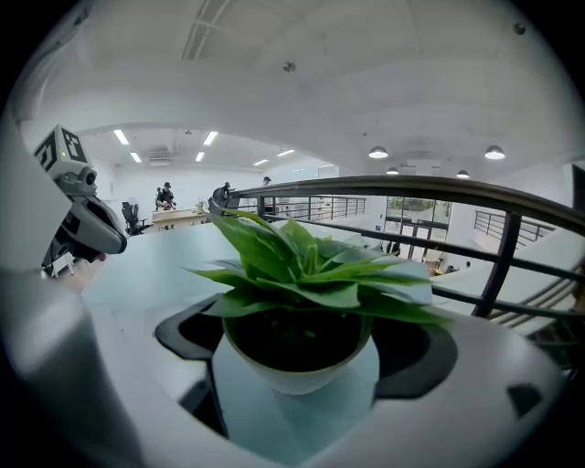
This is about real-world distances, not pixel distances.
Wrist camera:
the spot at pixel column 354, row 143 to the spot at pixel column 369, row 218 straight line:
4.24 m
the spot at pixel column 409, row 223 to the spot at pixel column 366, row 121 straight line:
5.60 m
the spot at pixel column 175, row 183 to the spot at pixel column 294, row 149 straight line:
5.93 m
